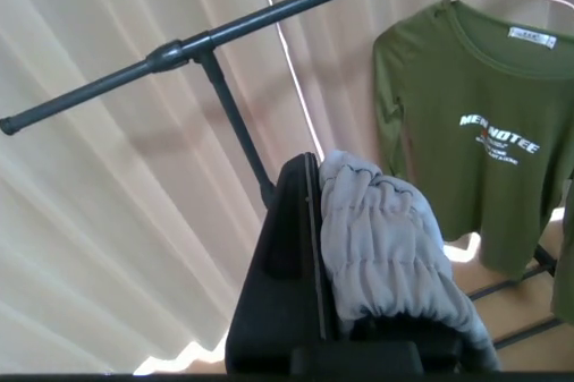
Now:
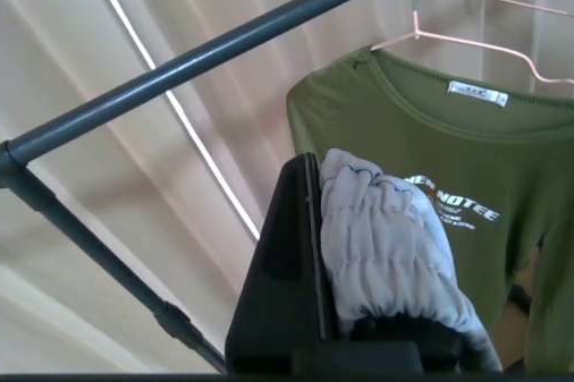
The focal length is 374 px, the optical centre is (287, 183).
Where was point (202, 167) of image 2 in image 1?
[295, 99]
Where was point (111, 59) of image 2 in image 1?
[244, 1]
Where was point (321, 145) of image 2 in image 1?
[396, 85]
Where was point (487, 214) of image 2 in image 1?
[529, 148]
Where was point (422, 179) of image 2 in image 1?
[477, 119]
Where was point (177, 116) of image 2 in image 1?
[284, 52]
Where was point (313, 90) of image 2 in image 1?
[398, 35]
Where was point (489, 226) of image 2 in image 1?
[530, 159]
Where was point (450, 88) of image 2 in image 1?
[510, 33]
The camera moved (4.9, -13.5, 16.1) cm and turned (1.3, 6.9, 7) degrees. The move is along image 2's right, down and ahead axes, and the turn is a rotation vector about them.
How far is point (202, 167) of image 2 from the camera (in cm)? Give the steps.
Match in image 1: (295, 99)
Lens distortion: small
With the camera's turn undone = (295, 99) rotated by (-1.3, -6.9, -7) degrees = (240, 110)
Parallax in y = 110 - 167 = -57 px
Pixels from centre = 110 - 183 = -73 px
Depth = (focal length × move down - pixels from centre × move ahead) / parallax = (374 × (-13.5) - (-73) × 16.1) / (-57) = (-5049 - (-1175.3)) / (-57) = -3873.7 / (-57) = 68.0 cm
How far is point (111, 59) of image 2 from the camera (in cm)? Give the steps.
Match in image 1: (244, 1)
Lens distortion: small
With the camera's turn undone = (244, 1) rotated by (-1.3, -6.9, -7) degrees = (176, 16)
Parallax in x = 176 - 111 = 65 px
Pixels from centre = 176 - 287 = -111 px
Depth = (focal length × move right - pixels from centre × move ahead) / parallax = (374 × 4.9 - (-111) × 16.1) / 65 = (1832.6 - (-1787.1)) / 65 = 3619.7 / 65 = 55.7 cm
